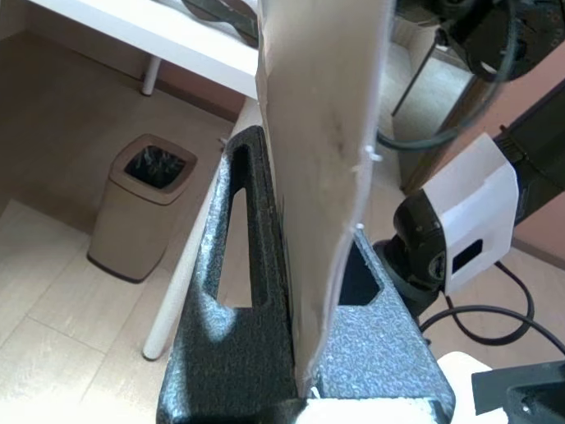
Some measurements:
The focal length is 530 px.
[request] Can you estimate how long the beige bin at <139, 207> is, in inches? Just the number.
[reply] 14
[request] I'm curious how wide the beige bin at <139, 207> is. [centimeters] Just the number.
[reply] 17
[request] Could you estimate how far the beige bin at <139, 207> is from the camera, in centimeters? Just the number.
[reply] 117
